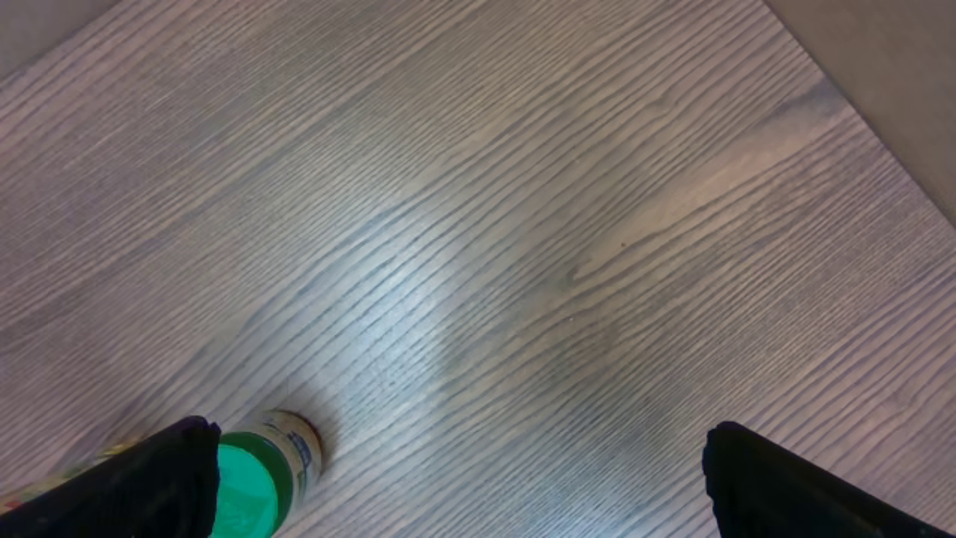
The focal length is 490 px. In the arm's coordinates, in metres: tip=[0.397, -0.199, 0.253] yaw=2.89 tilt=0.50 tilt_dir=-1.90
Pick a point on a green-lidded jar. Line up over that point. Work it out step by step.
Green-lidded jar: at (271, 450)
Spot straight below the gripper: (461, 340)
Offset right in the picture ~ -0.110 m
Offset up in the picture ~ -0.058 m
Picture right, in the arm's axes = (cos(yaw), sin(yaw)) = (cos(2.89), sin(2.89)) = (-0.969, 0.249)
Picture up, in the arm's axes = (-sin(yaw), cos(yaw)) = (-0.249, -0.969)
Move = offset right * picture right + offset up * picture up = -0.110 * (-0.969, 0.249) + (-0.058) * (-0.249, -0.969) = (0.121, 0.029) m
New position = tip + move = (0.397, -0.199) + (0.121, 0.029) = (0.518, -0.170) m
Length of the move = sqrt(0.121**2 + 0.029**2) = 0.124 m
Lined up already (within 0.02 m)? 0.124 >= 0.02, so no
